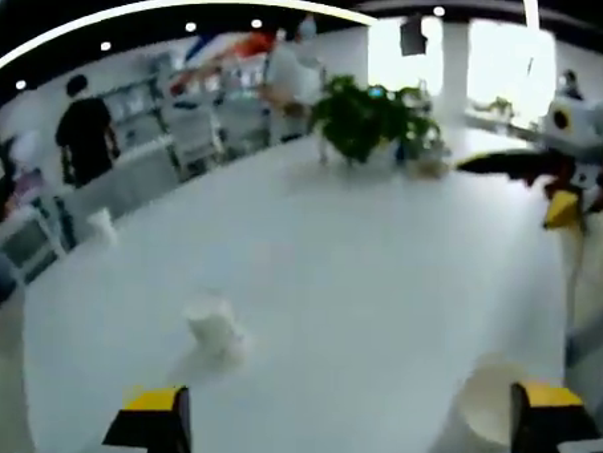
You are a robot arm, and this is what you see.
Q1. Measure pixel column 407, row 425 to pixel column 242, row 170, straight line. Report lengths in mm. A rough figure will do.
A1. approx. 981 millimetres

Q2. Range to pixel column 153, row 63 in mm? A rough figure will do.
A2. approx. 3814 millimetres

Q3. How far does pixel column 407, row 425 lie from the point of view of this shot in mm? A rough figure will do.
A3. approx. 216 millimetres

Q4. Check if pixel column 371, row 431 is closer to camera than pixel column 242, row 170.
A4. yep

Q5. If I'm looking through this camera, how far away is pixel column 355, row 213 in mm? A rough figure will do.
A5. approx. 625 millimetres

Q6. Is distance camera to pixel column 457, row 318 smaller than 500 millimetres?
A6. yep

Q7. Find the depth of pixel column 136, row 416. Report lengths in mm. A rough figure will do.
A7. approx. 70 millimetres

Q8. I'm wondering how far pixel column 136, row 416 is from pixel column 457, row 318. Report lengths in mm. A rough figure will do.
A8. approx. 378 millimetres

